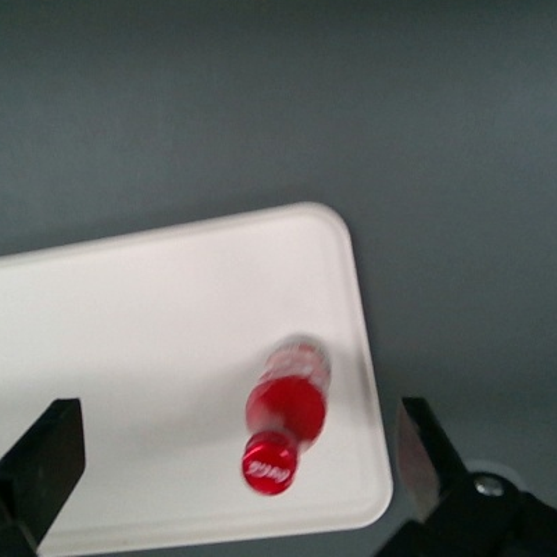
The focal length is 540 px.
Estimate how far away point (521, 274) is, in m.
0.423
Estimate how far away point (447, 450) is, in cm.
11.1
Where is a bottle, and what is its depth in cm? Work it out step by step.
Position in the image: (285, 410)
Edges: (249, 397), (319, 432)
Size in pixels = √((319 − 249)² + (432 − 397)²) = 78 px
Real size ≈ 4.8 cm
Distance = focal length × real size ÷ size in pixels = 540 × 4.8 ÷ 78 = 33.2 cm
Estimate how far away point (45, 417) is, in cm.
13.0
